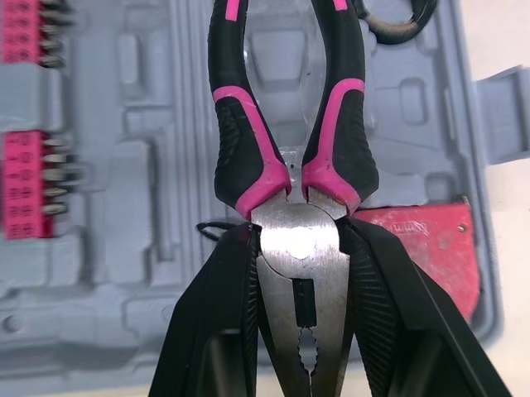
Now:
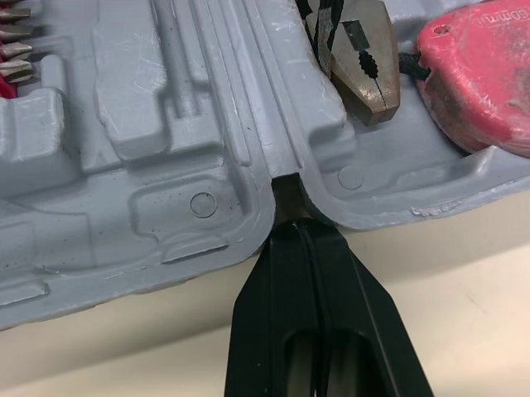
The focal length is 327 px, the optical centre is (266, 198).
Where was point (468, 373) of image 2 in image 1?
out of view
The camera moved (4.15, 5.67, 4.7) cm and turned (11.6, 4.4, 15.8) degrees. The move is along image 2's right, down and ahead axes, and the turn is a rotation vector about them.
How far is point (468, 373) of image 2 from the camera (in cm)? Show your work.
In image 1: out of view, so can't triangulate
Depth ≈ 9.5 cm
